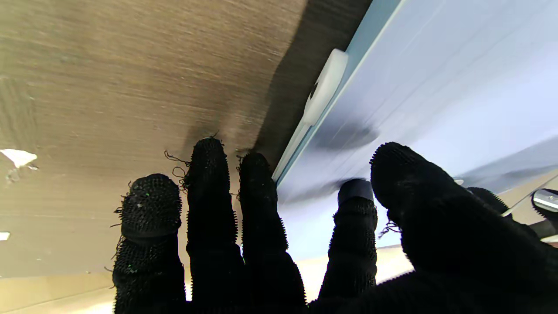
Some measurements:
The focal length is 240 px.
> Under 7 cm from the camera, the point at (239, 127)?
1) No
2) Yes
1
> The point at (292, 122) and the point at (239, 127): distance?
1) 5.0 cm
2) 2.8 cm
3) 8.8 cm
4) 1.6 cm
2
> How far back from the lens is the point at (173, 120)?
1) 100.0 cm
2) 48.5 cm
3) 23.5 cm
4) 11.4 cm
4
